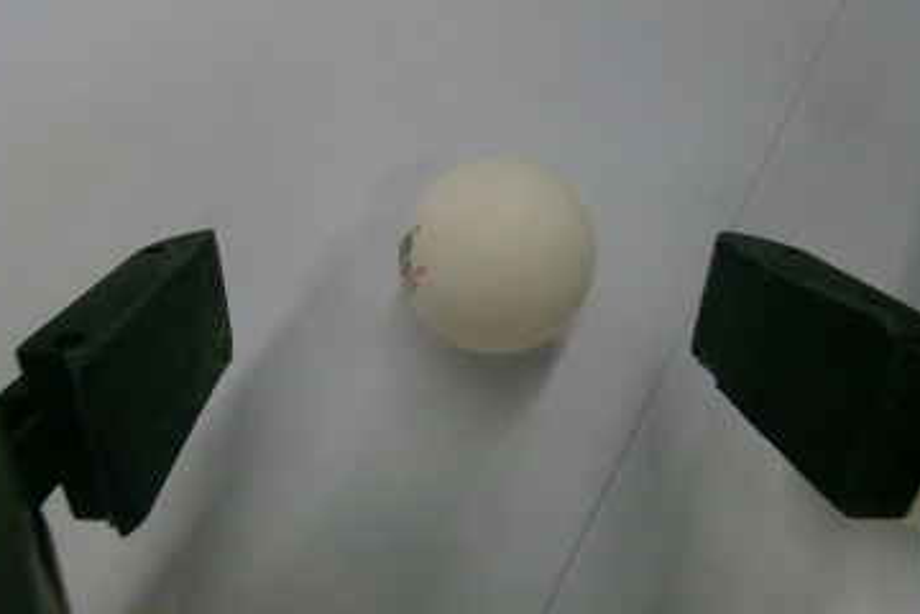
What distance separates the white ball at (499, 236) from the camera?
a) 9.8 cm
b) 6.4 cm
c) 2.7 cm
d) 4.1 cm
a
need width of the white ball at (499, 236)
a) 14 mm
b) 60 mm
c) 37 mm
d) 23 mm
c
